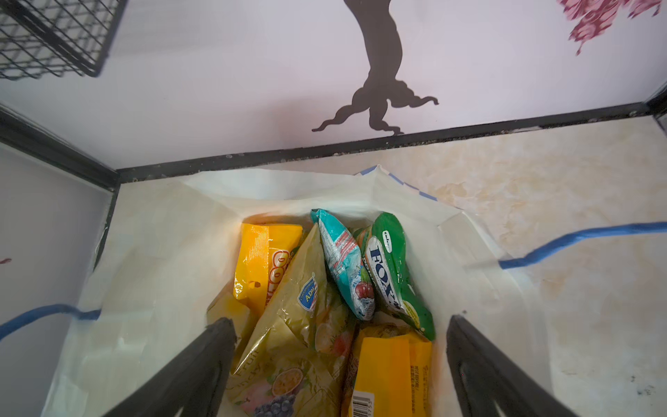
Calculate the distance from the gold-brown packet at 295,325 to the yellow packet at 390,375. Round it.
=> My estimate is 10 cm.
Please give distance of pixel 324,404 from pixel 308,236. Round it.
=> My estimate is 18 cm.
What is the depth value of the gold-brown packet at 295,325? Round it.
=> 24 cm, roughly.
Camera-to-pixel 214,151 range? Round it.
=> It's about 50 cm away.
